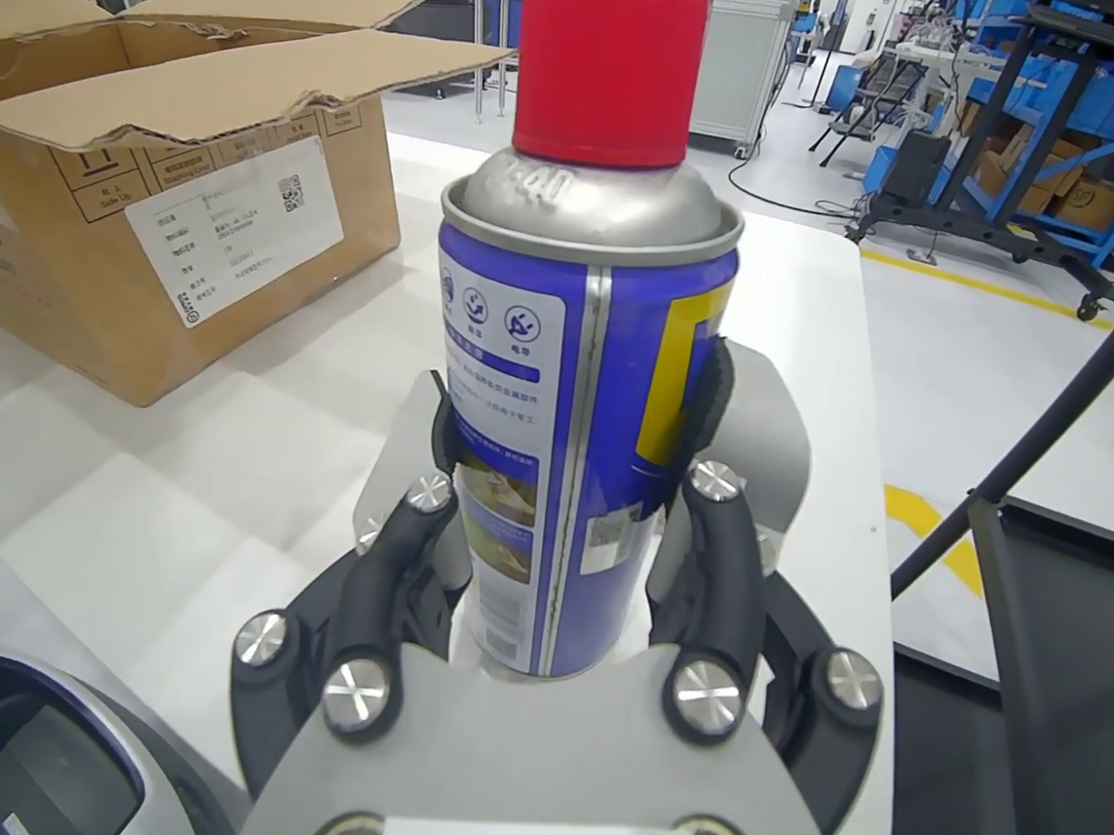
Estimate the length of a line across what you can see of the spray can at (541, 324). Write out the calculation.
Physical size ≈ 5.6 cm
Endpoints: (443, 324), (720, 324)
Apparent size = 720 - 443 = 277 px
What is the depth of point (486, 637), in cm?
15.1
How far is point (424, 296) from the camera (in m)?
0.35
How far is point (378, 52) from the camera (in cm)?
22.9
